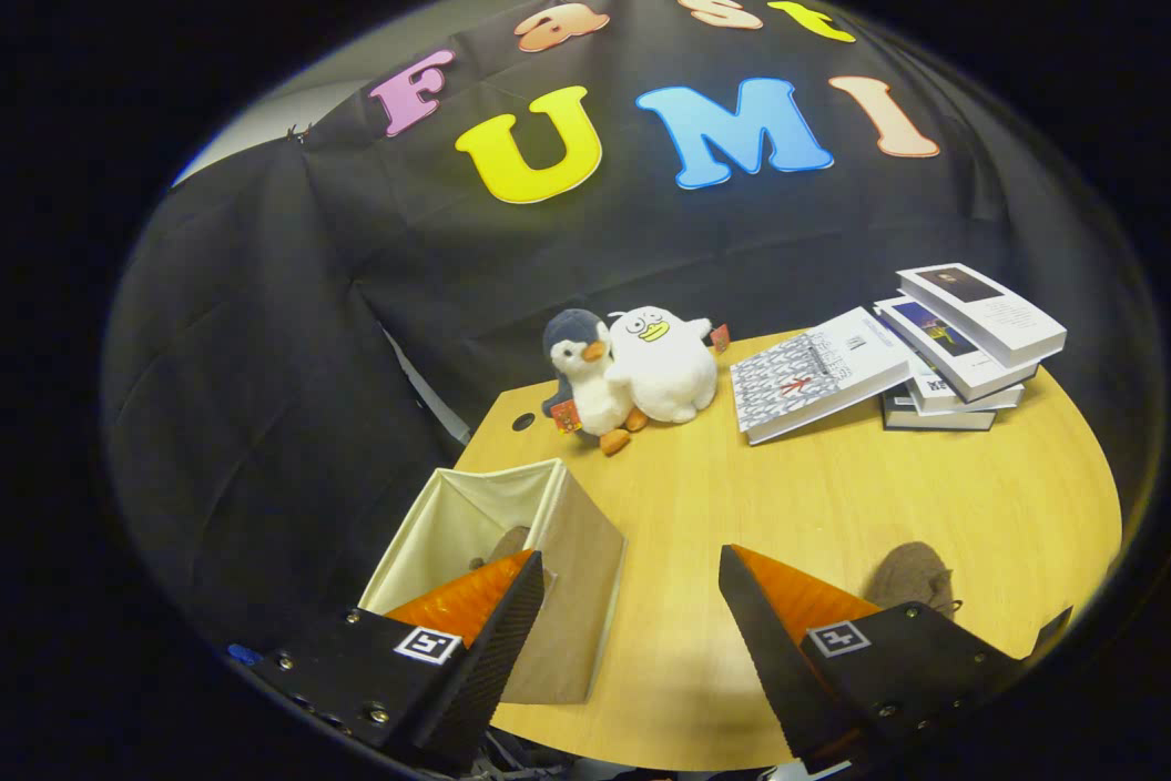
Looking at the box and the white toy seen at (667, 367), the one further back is the white toy.
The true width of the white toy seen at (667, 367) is 152 millimetres.
